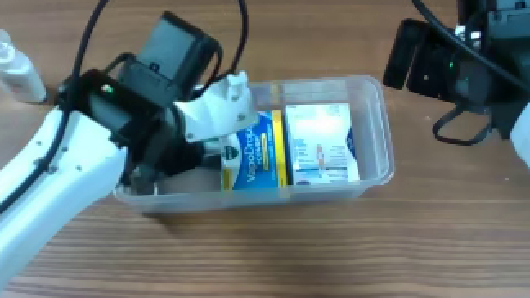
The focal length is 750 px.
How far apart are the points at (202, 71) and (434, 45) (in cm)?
22.5
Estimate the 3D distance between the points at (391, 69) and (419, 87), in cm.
3.8
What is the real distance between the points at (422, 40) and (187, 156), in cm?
25.0
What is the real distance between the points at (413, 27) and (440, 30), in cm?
3.0
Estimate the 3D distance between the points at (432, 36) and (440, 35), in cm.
0.8
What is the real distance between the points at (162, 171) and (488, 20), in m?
0.330
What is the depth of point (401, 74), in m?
0.729
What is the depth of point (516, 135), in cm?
53.1
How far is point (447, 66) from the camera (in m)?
0.675
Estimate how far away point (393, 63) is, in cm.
72.2
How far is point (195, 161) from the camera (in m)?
0.735
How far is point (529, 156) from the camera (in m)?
0.521
